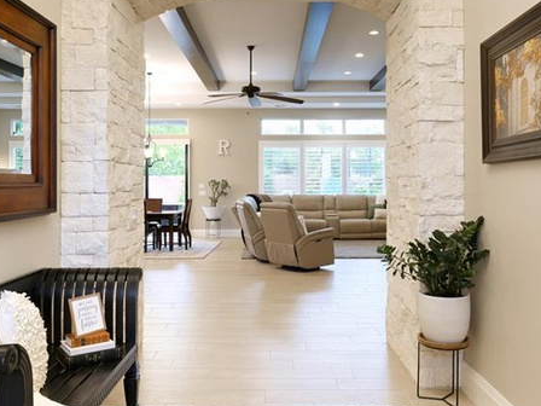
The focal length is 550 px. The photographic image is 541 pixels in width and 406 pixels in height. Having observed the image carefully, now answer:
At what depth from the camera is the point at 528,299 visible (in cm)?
262

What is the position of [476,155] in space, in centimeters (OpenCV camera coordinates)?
(113, -28, 319)

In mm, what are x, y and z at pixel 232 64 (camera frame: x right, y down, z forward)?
(-702, -2444, 9451)

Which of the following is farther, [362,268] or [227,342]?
[362,268]

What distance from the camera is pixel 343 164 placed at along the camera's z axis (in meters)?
12.5

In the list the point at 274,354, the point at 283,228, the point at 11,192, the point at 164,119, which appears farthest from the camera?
the point at 164,119

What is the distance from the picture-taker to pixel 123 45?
358cm

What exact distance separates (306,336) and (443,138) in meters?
1.93

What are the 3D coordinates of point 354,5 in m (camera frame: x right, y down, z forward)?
(0.61, -1.48, 4.09)

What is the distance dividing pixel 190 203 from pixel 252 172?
5.51ft

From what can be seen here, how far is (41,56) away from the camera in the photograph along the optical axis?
9.20 feet

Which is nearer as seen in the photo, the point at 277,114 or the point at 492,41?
the point at 492,41

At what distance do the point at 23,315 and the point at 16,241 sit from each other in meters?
0.57

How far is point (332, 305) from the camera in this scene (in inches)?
219

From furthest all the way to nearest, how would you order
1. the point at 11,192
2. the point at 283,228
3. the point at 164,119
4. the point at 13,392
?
the point at 164,119 > the point at 283,228 > the point at 11,192 > the point at 13,392

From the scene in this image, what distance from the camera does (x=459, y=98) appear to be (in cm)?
335

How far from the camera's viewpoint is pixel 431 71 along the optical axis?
336 centimetres

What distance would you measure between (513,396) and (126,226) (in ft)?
7.89

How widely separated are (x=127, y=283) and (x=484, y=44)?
2262 millimetres

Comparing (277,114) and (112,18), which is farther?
(277,114)

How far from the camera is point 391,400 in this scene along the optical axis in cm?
322

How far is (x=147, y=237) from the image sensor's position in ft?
34.9

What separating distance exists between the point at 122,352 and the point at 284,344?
1726 millimetres
